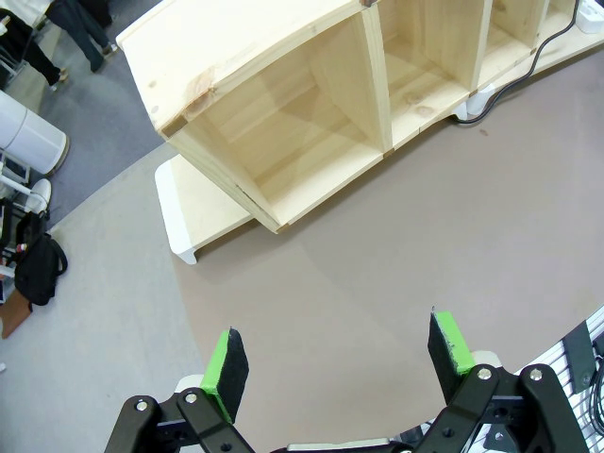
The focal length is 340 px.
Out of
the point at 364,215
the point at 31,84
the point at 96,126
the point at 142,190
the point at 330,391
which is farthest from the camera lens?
the point at 31,84

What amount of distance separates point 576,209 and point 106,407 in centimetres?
192.9

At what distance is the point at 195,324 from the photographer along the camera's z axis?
1.831 ft

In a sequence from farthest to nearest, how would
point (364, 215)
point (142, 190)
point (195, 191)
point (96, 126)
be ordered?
point (96, 126), point (142, 190), point (195, 191), point (364, 215)

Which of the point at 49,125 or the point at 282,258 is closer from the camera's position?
the point at 282,258

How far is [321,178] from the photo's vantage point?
501 millimetres

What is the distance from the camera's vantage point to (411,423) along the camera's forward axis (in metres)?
0.428

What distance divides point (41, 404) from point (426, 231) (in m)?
2.314

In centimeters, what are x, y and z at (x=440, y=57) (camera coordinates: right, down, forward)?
(21.9, -27.6, 46.3)

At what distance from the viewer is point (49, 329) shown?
1589mm

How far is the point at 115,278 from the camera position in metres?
1.512

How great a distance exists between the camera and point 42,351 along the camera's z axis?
61.81 inches

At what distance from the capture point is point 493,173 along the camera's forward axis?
0.495 metres

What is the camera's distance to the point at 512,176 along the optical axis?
1.587 ft

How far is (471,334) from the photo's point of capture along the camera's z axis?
44.1cm

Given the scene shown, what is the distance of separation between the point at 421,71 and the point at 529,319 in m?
0.430

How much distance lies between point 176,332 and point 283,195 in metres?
1.109

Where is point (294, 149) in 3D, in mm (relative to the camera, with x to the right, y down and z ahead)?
(-11, -128, 524)

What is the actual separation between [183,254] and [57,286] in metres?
1.680

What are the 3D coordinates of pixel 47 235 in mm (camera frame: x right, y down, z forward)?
(-1556, 24, 1689)

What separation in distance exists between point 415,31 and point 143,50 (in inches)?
16.75

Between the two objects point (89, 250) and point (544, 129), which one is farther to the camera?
point (89, 250)
